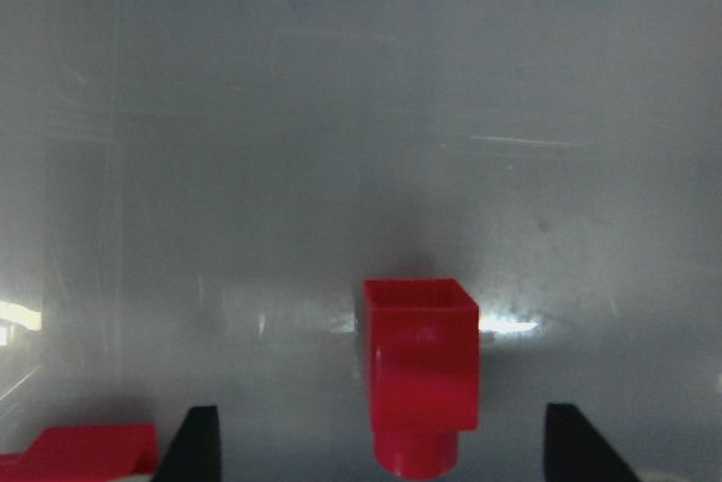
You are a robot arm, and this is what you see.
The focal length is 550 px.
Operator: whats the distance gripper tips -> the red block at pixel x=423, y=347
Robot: approximately 2.3 cm
